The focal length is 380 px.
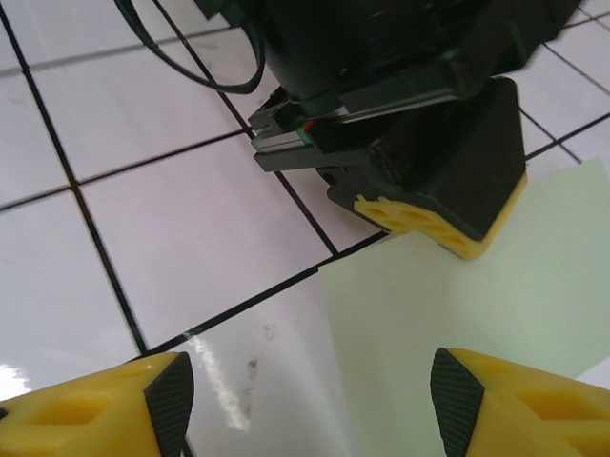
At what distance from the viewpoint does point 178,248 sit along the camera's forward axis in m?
0.184

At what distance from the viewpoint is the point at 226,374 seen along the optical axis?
157 mm

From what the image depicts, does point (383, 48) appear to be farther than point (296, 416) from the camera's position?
No

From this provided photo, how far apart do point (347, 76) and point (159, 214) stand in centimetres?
12.9

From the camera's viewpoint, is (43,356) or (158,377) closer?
(158,377)

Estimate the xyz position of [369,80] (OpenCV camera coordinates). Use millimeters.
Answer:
(16, -37, 92)

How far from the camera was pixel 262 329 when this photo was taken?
0.169 meters

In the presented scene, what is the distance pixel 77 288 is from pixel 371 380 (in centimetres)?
13.6

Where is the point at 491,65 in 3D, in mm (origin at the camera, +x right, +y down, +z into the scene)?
(39, -35, 78)

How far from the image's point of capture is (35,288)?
6.43 inches

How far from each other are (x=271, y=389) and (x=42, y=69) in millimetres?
236

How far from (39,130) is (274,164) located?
0.150 metres

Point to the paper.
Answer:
(496, 314)

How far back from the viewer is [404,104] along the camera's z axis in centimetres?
8.6

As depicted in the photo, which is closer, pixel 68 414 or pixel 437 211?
pixel 68 414

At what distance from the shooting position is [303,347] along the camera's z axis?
0.168 metres

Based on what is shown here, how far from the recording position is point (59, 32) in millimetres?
251

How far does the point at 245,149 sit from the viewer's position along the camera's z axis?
22.3 cm
